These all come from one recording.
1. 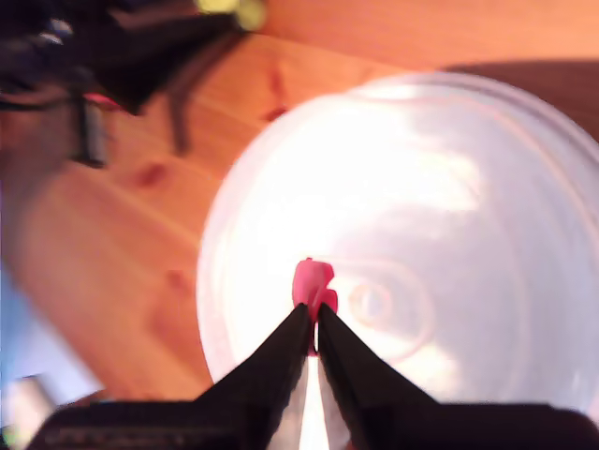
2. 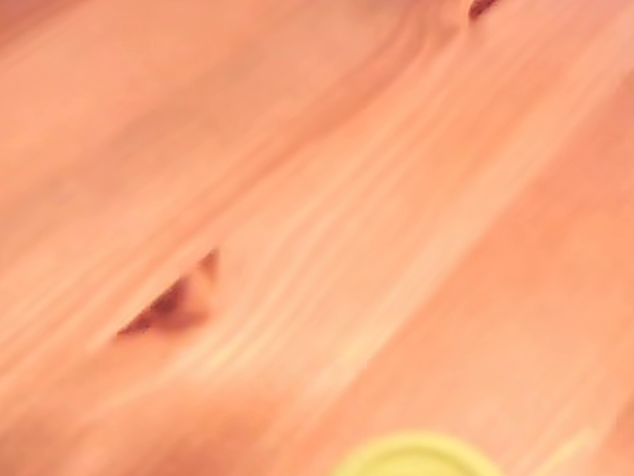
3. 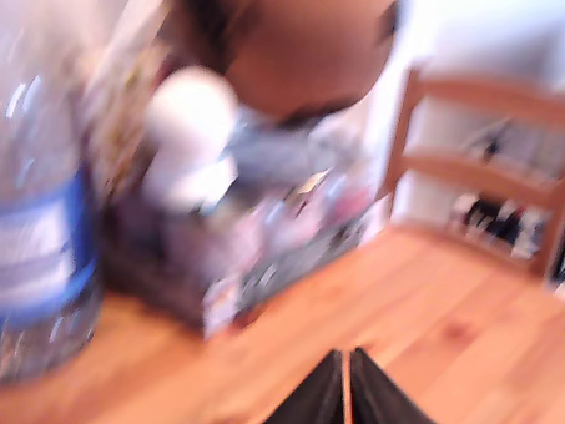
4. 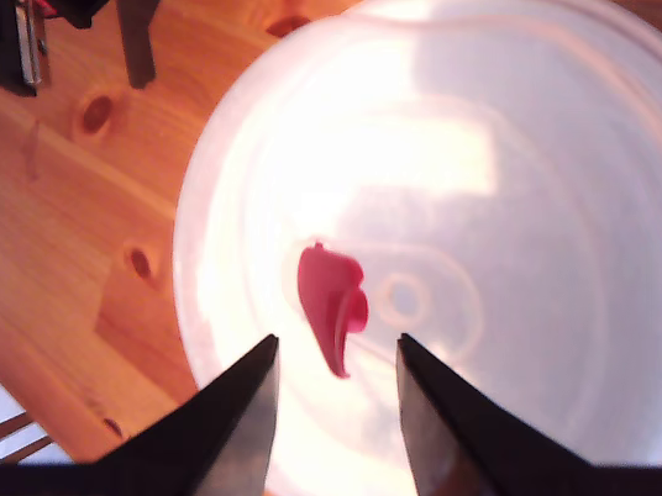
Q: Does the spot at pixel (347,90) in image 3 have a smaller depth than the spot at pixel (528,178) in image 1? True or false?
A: false
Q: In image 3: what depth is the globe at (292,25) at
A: 52.4 cm
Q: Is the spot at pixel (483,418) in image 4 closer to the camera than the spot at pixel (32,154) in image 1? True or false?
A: true
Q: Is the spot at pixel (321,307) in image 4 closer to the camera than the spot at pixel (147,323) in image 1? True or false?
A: true
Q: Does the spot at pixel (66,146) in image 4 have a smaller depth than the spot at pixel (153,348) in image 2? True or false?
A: false
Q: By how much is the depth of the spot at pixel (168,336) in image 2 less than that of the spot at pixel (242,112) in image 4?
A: 4.5 cm
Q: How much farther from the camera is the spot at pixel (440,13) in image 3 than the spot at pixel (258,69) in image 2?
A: 85.8 cm
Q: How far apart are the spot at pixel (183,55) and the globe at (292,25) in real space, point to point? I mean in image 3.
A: 11.4 cm
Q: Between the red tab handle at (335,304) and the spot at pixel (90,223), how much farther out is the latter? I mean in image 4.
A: 9.9 cm
